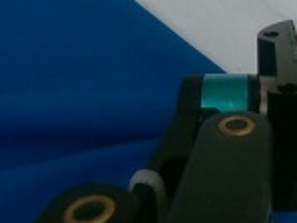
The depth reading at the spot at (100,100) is 16.9 cm.
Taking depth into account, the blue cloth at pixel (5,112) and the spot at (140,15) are 6.0 cm apart.
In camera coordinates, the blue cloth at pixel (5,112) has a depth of 17.0 cm.
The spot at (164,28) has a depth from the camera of 17.5 cm.
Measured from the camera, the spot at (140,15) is 17.8 cm away.
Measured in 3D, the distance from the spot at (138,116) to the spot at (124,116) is 0.5 cm.
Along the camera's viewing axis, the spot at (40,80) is 17.3 cm out.
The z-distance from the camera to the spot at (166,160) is 7.9 cm.
